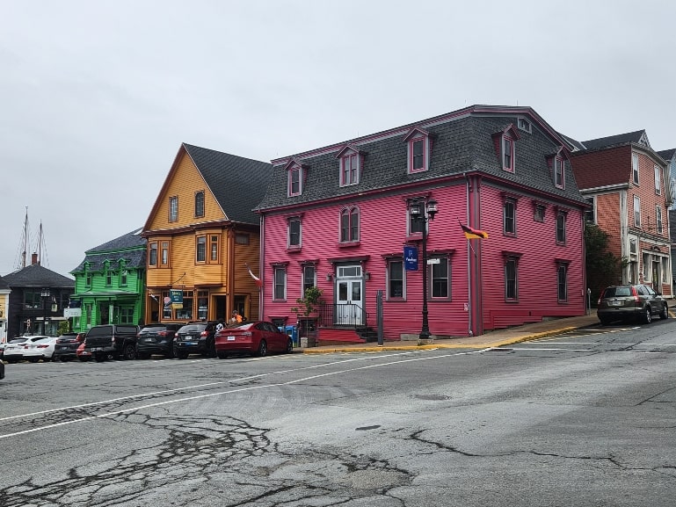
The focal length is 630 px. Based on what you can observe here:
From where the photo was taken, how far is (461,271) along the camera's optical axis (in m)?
26.5

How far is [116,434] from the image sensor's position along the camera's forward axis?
30.0 feet

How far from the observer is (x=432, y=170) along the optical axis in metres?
28.2

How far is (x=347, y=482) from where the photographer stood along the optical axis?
625 cm

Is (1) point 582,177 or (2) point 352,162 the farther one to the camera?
(1) point 582,177

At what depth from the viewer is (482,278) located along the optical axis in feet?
85.9

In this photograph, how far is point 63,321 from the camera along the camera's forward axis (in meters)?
64.9

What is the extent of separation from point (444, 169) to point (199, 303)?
18635mm

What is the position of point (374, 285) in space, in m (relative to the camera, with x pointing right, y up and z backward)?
(1.72, -1.51, -30.00)

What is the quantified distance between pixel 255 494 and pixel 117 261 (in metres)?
47.7

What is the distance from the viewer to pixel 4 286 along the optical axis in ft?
216

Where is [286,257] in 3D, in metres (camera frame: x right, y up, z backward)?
(-2.87, -0.19, -34.72)

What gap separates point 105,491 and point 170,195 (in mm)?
37548

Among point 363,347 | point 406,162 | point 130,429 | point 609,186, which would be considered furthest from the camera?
point 609,186

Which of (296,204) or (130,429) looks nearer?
(130,429)

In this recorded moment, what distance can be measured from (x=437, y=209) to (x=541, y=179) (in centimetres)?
678

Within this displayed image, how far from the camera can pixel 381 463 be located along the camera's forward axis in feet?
22.7

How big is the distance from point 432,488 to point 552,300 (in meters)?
26.6

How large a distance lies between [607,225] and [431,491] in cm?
3507

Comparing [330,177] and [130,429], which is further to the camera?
[330,177]

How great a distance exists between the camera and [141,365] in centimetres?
2192

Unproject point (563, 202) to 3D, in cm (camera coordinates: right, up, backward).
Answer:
(1163, 264, -3251)

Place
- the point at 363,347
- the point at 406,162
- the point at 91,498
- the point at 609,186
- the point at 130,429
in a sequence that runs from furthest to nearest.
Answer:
the point at 609,186 > the point at 406,162 > the point at 363,347 > the point at 130,429 > the point at 91,498
